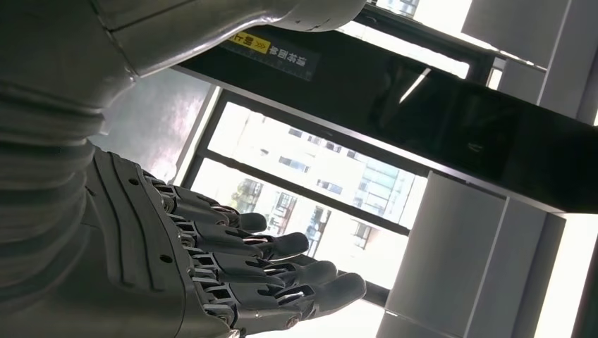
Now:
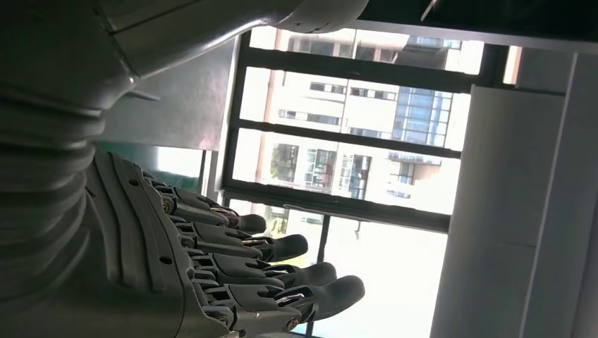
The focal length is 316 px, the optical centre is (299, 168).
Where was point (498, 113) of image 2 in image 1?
[453, 199]
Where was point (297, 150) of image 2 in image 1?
[261, 188]
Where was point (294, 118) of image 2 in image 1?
[266, 157]
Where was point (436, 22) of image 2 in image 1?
[384, 133]
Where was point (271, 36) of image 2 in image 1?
hidden
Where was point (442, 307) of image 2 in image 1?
out of view
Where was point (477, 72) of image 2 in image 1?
hidden
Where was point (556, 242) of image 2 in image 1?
[483, 336]
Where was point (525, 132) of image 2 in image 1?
[473, 222]
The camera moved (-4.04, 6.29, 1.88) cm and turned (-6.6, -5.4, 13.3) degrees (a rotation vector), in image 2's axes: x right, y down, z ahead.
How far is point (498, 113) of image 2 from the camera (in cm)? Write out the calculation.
Same point in image 1: (453, 199)
Lens distortion: small
Without the rotation = (453, 199) rotated by (6.6, 5.4, -13.3) degrees = (491, 122)
Parallax in y = 122 - 113 = 9 px, too small to triangulate
Depth: about 196.8 cm
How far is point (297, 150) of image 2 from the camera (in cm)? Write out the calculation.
Same point in image 1: (261, 188)
Lens distortion: small
Without the rotation = (261, 188) rotated by (6.6, 5.4, -13.3) degrees = (292, 157)
Parallax in y = 157 - 150 = 7 px, too small to triangulate
Depth: about 236.0 cm
